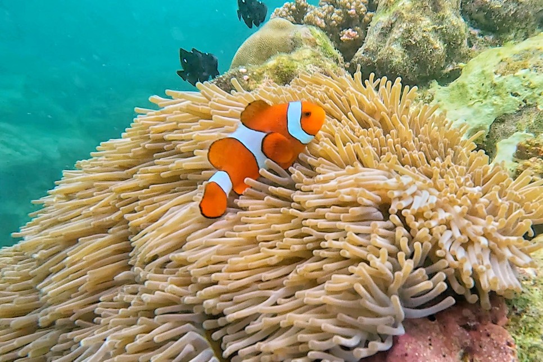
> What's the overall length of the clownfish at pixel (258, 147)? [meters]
roughly 0.076m
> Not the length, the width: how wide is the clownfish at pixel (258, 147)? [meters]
roughly 0.032m
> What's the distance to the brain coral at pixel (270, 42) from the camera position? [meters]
roughly 0.506m
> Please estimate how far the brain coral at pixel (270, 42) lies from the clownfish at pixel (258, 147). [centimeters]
roughly 26.8cm
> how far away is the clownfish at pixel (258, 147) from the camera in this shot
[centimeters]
roughly 26.6cm
